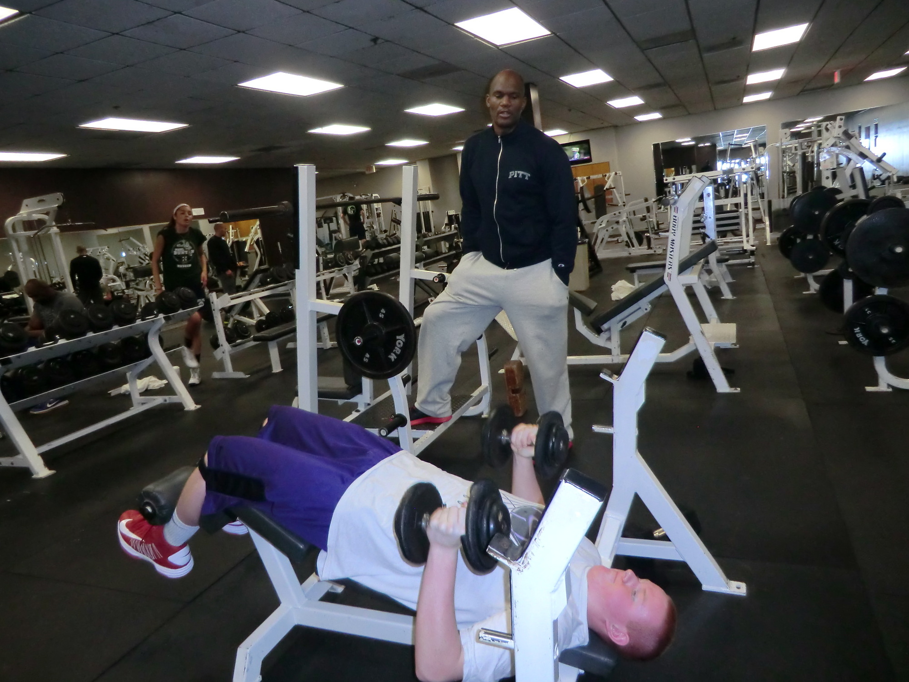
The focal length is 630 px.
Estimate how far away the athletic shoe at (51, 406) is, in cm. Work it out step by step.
Opposite edges: (30, 413), (66, 399)
Physical size across the view: about 37.5 cm
Size in the image = sqrt((66 - 30)^2 + (413 - 399)^2) = 39 px
Depth = focal length * physical size / size in the image = 630 * 37.5 / 39 = 605.8 cm
